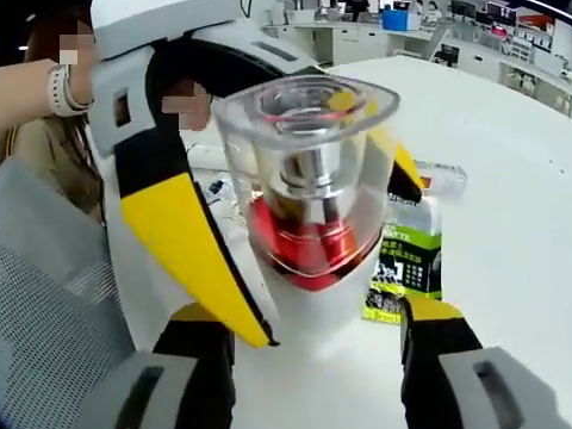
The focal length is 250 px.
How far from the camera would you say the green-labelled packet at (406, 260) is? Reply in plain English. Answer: The camera sees the green-labelled packet at (406, 260) at a depth of 7.6in.
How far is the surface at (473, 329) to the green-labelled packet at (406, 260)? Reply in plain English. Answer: The distance separating the surface at (473, 329) and the green-labelled packet at (406, 260) is roughly 3.4in.
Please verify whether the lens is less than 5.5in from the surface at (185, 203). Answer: yes
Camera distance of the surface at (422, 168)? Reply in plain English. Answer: Along the camera's viewing axis, the surface at (422, 168) is 9.4in out.
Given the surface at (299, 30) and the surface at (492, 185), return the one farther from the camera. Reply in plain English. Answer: Of the surface at (299, 30) and the surface at (492, 185), the camera is farther from the surface at (299, 30).
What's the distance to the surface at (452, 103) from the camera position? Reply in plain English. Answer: Relative to the camera, the surface at (452, 103) sits at a depth of 16.9in.
